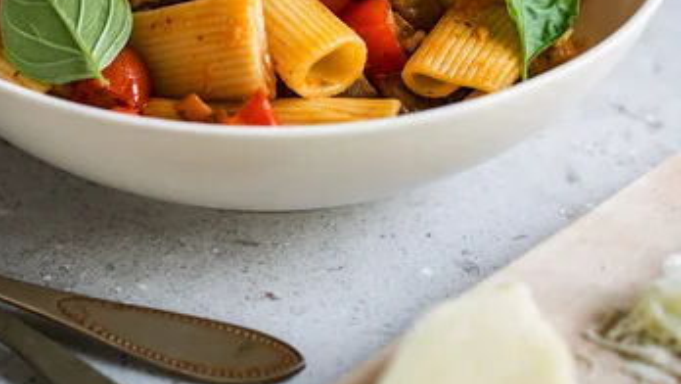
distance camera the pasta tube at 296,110 Looks like 50.9 centimeters.
